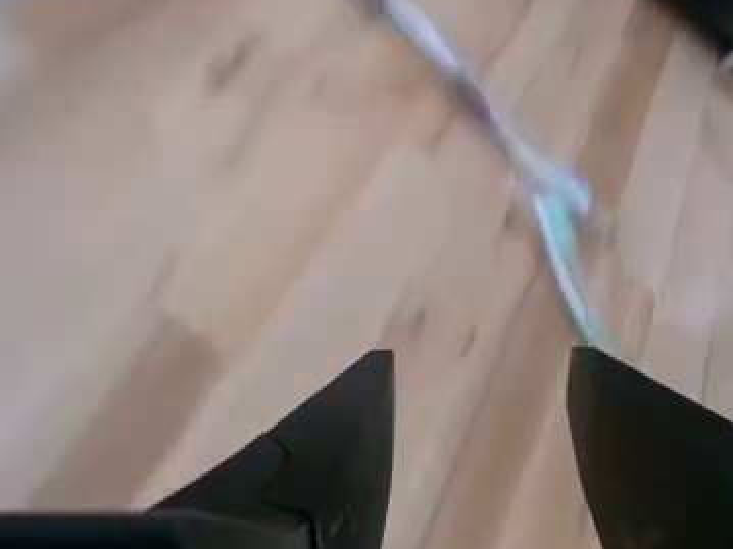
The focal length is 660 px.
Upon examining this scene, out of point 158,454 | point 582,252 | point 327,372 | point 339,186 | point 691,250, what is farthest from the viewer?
point 691,250

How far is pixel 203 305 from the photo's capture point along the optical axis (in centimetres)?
25.7

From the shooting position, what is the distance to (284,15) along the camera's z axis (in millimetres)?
333

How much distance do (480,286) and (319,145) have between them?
102 millimetres

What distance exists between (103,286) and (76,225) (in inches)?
0.99

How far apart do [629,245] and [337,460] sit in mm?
349

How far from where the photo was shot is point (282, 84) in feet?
1.032

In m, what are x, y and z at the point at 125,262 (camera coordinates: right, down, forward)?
(-0.088, -0.005, 0.251)

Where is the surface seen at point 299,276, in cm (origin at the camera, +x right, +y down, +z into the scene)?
(-2.7, 0.1, 27.9)

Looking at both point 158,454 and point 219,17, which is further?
point 219,17

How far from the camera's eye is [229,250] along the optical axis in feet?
0.889

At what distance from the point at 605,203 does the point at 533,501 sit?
0.187 meters

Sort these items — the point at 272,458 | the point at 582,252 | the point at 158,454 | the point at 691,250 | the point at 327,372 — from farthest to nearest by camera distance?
the point at 691,250
the point at 582,252
the point at 327,372
the point at 158,454
the point at 272,458

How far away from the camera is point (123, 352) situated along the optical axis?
0.783ft

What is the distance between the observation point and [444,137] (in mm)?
347

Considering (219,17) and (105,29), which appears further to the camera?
(219,17)

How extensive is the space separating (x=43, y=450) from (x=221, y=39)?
0.191 m

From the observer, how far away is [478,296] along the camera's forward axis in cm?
31.5

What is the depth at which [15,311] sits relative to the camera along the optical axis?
0.754ft

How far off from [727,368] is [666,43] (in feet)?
0.874

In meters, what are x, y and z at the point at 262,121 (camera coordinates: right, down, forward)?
(-0.046, -0.069, 0.301)

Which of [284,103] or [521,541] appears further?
[284,103]

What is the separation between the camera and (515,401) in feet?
0.986
